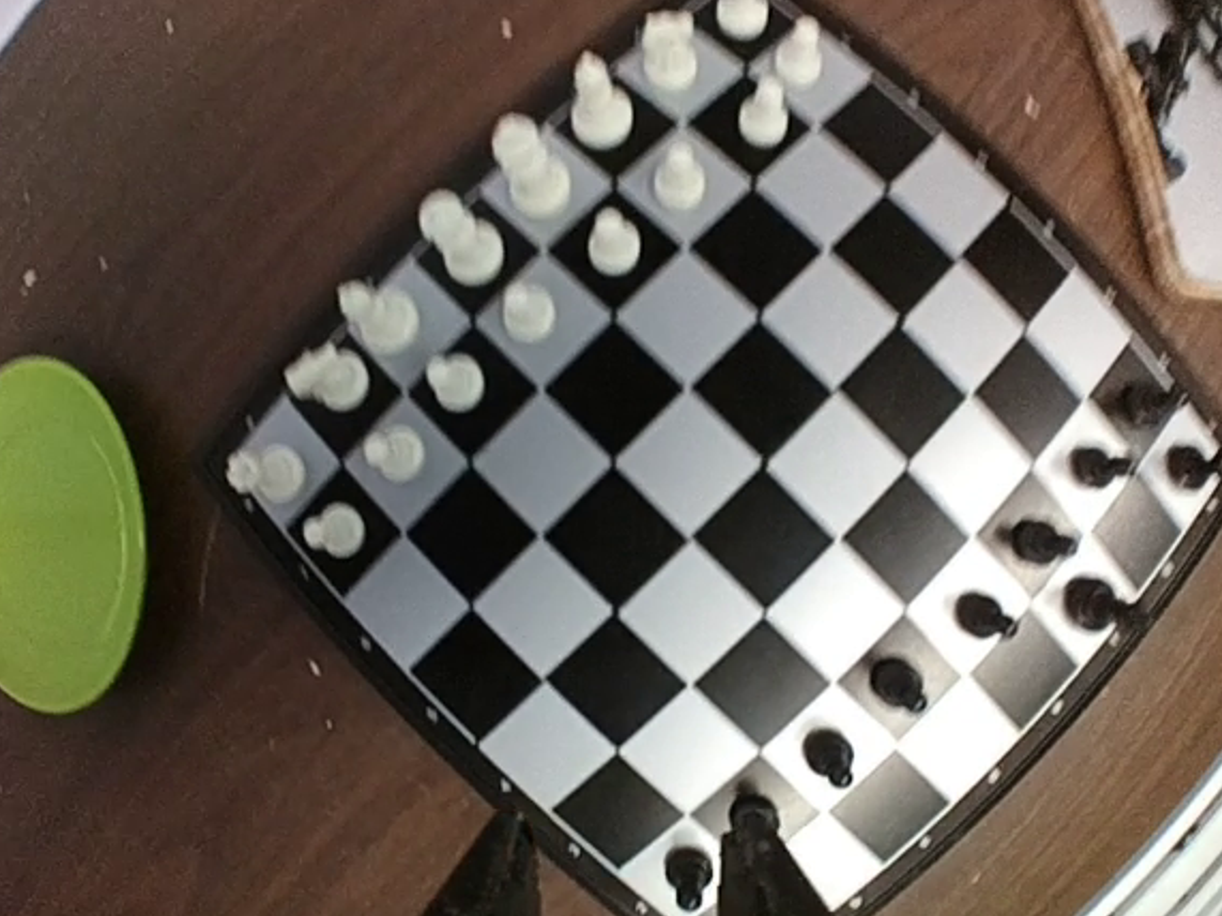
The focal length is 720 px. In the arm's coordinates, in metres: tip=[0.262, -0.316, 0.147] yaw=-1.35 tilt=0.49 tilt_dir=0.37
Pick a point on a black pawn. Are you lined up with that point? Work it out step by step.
Black pawn: pixel (690, 872)
Where the gripper would land: (660, 669)
Error right in the picture ≈ 0.010 m
Error up in the picture ≈ -0.069 m
Picture right, in the arm's axes = (cos(yaw), sin(yaw)) = (cos(-1.35), sin(-1.35)) = (0.219, -0.976)
Picture up, in the arm's axes = (-sin(yaw), cos(yaw)) = (0.976, 0.219)
Move = error right × picture right + error up × picture up = 0.010 × (0.219, -0.976) + (-0.069) × (0.976, 0.219) = (-0.065, -0.025) m
Goal = tip + move = (0.262, -0.316) + (-0.065, -0.025) = (0.197, -0.341) m
Distance to move = √((-0.065)² + (-0.025)²) = 0.070 m
Lined up (within 0.02 m)? 0.070 ≥ 0.02, so no
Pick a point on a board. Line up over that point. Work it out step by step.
Board: pixel (709, 501)
Where the gripper would land: (660, 669)
Error right in the picture ≈ 0.015 m
Error up in the picture ≈ 0.051 m
Picture right, in the arm's axes = (cos(yaw), sin(yaw)) = (cos(-1.35), sin(-1.35)) = (0.219, -0.976)
Picture up, in the arm's axes = (-sin(yaw), cos(yaw)) = (0.976, 0.219)
Move = error right × picture right + error up × picture up = 0.015 × (0.219, -0.976) + 0.051 × (0.976, 0.219) = (0.053, -0.003) m
Goal = tip + move = (0.262, -0.316) + (0.053, -0.003) = (0.315, -0.319) m
Distance to move = √(0.053² + (-0.003)²) = 0.053 m
Lined up before the move (within 0.02 m)? 0.053 ≥ 0.02, so no
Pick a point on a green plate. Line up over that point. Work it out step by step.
Green plate: pixel (41, 514)
Where the gripper would land: (660, 669)
Error right in the picture ≈ -0.267 m
Error up in the picture ≈ 0.043 m
Picture right, in the arm's axes = (cos(yaw), sin(yaw)) = (cos(-1.35), sin(-1.35)) = (0.219, -0.976)
Picture up, in the arm's axes = (-sin(yaw), cos(yaw)) = (0.976, 0.219)
Move = error right × picture right + error up × picture up = -0.267 × (0.219, -0.976) + 0.043 × (0.976, 0.219) = (-0.017, 0.270) m
Goal = tip + move = (0.262, -0.316) + (-0.017, 0.270) = (0.245, -0.046) m
Distance to move = √((-0.017)² + 0.270²) = 0.271 m
Lined up before the move (within 0.02 m)? 0.271 ≥ 0.02, so no
